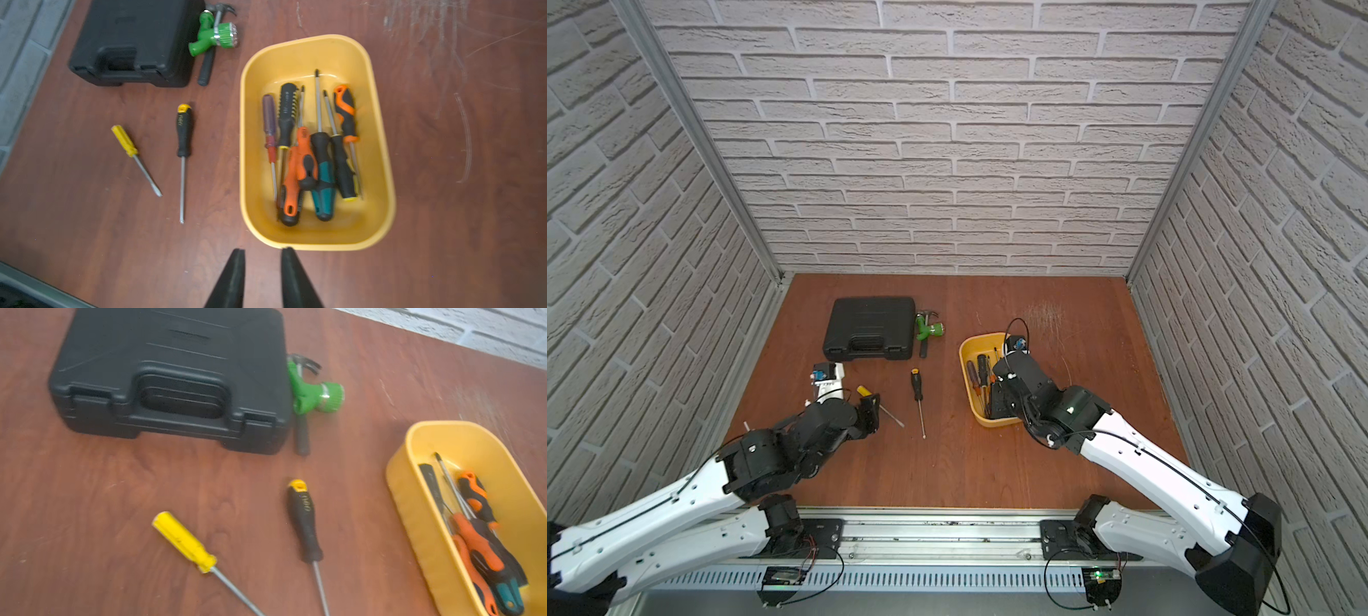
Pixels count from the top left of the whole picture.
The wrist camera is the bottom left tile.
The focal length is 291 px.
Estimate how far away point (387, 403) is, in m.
0.466
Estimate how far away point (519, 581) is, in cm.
34.2
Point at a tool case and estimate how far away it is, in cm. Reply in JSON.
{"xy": [172, 355], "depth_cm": 30.8}
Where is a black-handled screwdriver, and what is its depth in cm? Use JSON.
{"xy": [306, 525], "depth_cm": 31.1}
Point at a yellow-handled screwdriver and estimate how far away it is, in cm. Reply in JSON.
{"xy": [183, 544], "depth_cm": 27.5}
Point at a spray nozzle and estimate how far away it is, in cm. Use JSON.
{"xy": [309, 393], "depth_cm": 37.1}
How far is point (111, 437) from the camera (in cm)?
31.8
